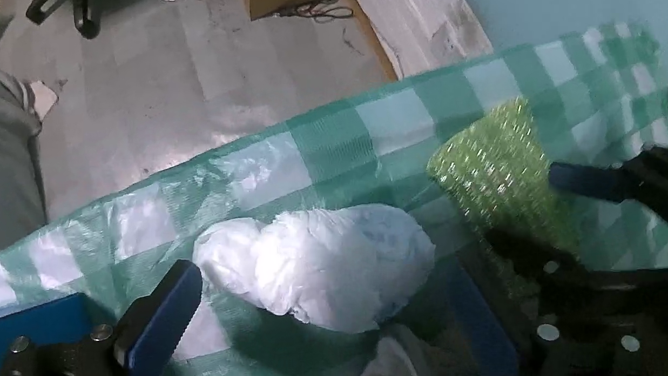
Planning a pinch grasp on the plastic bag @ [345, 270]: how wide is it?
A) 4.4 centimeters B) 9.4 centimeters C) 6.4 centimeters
A
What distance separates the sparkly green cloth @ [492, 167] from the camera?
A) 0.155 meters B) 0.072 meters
A
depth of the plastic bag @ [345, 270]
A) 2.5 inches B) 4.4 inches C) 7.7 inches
B
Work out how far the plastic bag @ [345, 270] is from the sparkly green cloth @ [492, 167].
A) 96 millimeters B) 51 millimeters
A
